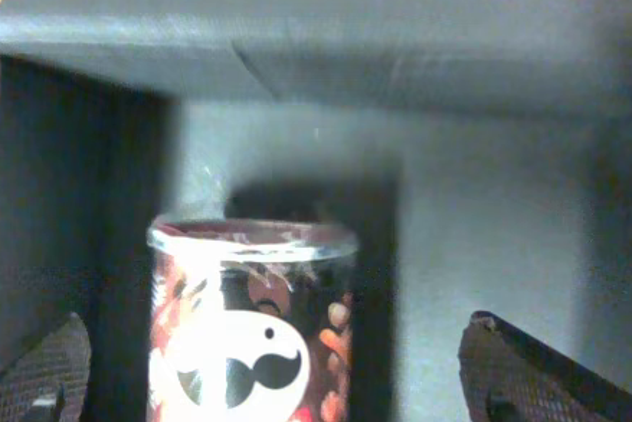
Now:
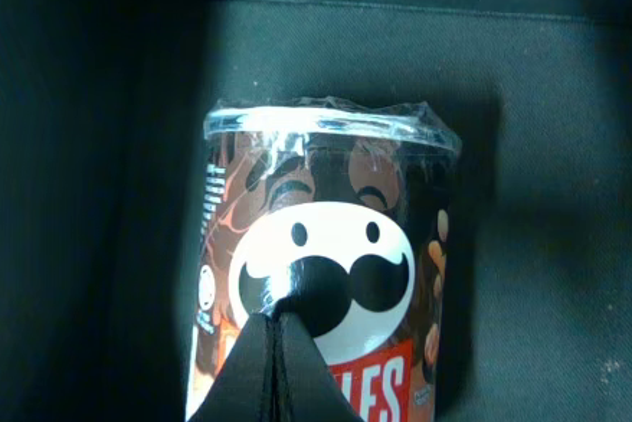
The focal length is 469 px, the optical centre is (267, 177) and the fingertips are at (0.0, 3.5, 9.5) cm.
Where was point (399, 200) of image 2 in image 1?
[290, 306]
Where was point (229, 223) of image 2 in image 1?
[164, 324]
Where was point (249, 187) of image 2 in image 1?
[177, 297]
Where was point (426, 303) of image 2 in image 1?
[320, 378]
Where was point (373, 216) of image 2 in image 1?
[269, 322]
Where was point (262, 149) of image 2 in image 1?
[182, 271]
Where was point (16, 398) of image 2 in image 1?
out of view
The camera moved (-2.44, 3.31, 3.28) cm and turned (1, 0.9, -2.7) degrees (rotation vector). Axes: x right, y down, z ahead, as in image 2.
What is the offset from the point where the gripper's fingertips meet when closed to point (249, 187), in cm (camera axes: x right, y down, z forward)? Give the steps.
In image 1: (177, 297)
Lens distortion: small
With the camera's turn undone = (177, 297) rotated by (-1, -0.9, 2.7) degrees = (163, 302)
Shift in y = 302 - 187 = 115 px
Pixels from centre = 302 - 177 = 125 px
Depth = (focal length * move down - pixels from centre * move ahead) / shift = (469 * 3.31 - 125 * 3.28) / 115 = (1552.39 - 410) / 115 = 1142.39 / 115 = 9.9 cm
Right of the camera = (x - centre x) * depth / focal length = (249 - 267) * 9.9 / 469 = -0.4 cm
Down from the camera = (y - centre y) * depth / focal length = (187 - 177) * 9.9 / 469 = 0.2 cm
Offset = (right, down, depth) - fingertips = (-0.4, 0.2, 9.9) - (0.0, 3.5, 9.5) = (-0.4, -3.3, 0.4) cm
Between the fingers? no
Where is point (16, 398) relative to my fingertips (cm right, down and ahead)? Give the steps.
In image 1: out of view, so can't triangulate
Depth ~ 13.6 cm
Right of the camera ~ -7.4 cm
Down from the camera ~ 6.5 cm
Offset = (right, down, depth) - fingertips = (-7.4, 6.5, 13.6) - (0.0, 3.5, 9.5) = (-7.4, 3.0, 4.1) cm
Between the fingers? no
